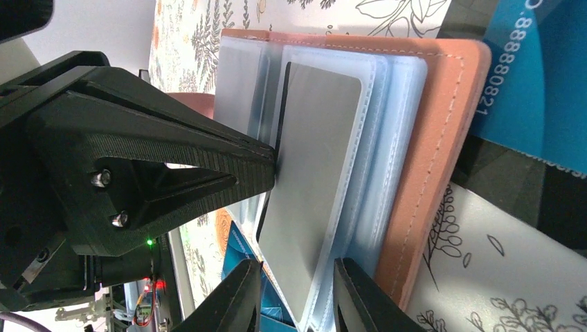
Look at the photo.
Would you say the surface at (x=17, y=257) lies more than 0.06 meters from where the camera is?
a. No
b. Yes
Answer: b.
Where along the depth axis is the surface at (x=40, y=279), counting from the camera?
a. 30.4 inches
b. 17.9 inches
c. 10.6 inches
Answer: c.
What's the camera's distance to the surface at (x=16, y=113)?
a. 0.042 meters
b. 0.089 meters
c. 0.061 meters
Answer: b.
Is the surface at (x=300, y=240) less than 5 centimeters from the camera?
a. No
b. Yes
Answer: a.
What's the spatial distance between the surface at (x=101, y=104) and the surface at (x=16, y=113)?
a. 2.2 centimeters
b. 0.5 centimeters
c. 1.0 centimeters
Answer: a.
